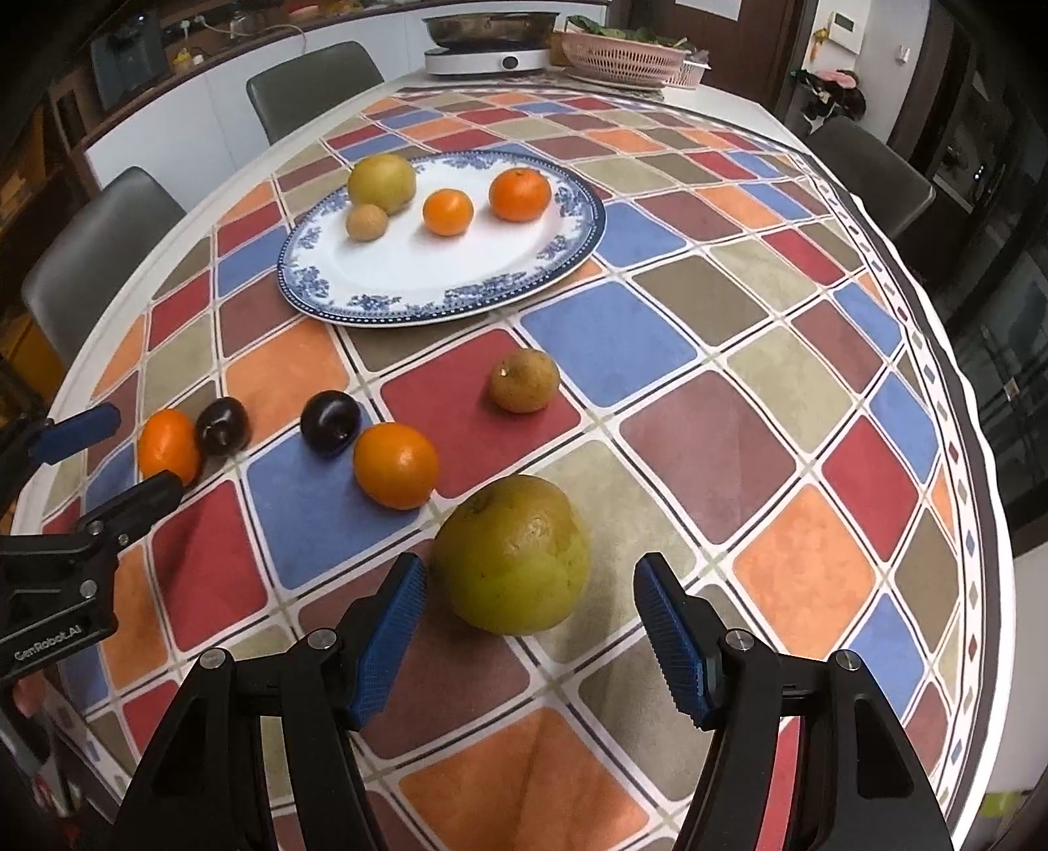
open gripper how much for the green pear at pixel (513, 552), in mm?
about 44 mm
